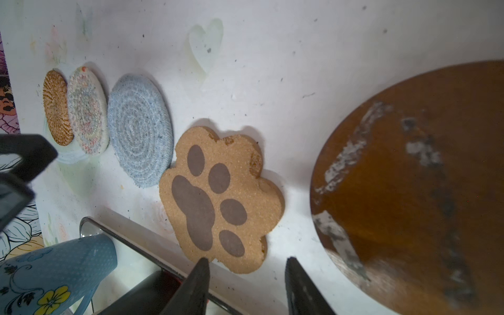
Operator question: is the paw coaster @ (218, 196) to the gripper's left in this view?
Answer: Yes.
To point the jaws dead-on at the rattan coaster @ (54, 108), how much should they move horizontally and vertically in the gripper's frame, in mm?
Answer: 306 mm left; 39 mm up.
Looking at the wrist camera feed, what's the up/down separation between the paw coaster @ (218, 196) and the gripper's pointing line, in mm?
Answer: 2 mm up.
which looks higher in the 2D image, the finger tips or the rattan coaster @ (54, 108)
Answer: The rattan coaster @ (54, 108).
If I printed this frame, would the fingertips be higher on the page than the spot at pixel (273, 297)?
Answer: Yes.
